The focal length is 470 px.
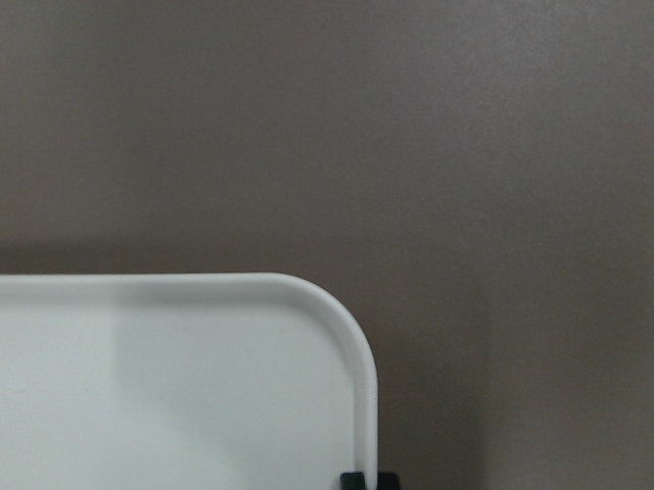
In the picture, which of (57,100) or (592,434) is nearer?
(592,434)

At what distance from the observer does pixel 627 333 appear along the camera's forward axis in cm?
16.7

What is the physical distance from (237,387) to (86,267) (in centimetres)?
7.8

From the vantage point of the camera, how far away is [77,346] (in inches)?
7.24

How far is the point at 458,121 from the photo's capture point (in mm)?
176

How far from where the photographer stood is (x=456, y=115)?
176 mm

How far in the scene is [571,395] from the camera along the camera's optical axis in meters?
0.17

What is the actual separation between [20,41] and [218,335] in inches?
5.87

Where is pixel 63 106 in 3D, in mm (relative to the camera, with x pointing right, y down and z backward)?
(-108, -56, -193)

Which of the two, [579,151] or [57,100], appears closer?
[579,151]

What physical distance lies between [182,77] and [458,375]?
0.513 ft

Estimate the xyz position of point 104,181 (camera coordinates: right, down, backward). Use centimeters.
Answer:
(-9.0, -2.5, -18.9)

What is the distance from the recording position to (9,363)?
7.30 inches

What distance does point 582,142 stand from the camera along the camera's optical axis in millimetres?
171

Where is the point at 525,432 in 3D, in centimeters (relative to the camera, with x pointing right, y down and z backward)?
(7.1, 6.8, -16.9)

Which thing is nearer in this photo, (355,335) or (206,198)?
(355,335)

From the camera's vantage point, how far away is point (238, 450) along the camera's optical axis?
172 mm

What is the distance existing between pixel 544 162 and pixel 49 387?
8.12 inches

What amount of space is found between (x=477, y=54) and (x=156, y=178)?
13.2cm

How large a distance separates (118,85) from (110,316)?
0.09 meters

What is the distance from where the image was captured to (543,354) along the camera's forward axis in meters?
0.17
